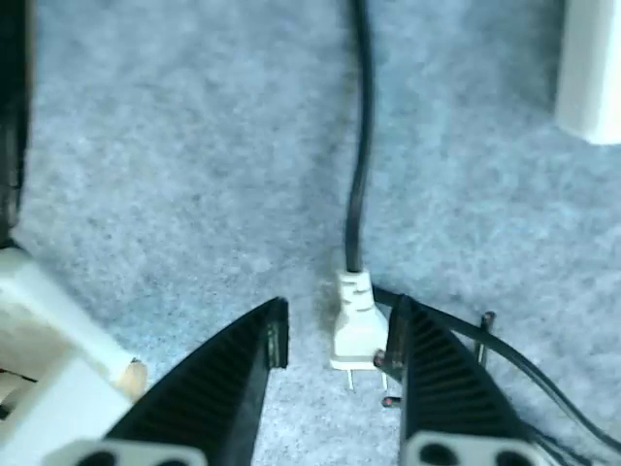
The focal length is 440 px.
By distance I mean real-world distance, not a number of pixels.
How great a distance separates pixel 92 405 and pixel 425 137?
0.457 ft

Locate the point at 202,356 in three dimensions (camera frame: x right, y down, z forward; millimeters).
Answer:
(-27, 28, 101)

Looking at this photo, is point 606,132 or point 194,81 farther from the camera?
point 194,81

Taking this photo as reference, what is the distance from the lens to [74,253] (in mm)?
149

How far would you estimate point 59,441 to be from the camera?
13.5 centimetres

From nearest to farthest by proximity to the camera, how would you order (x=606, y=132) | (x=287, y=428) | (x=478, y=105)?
1. (x=606, y=132)
2. (x=478, y=105)
3. (x=287, y=428)

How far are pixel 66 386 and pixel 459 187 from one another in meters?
0.140

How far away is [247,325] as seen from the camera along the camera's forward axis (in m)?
0.113

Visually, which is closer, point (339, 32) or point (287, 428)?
point (339, 32)

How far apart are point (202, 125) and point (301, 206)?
0.038 metres

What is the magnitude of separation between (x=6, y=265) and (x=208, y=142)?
0.260ft

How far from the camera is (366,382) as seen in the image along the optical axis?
0.168m

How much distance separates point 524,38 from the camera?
11.4cm

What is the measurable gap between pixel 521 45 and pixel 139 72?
0.104 m

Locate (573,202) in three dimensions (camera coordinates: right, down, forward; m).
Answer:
(0.077, -0.009, 0.133)

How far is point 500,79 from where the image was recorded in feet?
0.390

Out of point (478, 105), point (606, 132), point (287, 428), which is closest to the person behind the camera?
point (606, 132)

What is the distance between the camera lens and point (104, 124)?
131 mm

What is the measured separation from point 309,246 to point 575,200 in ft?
0.273

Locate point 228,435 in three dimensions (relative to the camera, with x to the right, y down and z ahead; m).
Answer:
(-0.017, 0.038, 0.082)

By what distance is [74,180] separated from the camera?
5.46 inches

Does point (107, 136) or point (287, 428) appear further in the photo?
point (287, 428)

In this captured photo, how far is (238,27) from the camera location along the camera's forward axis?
11.6 centimetres
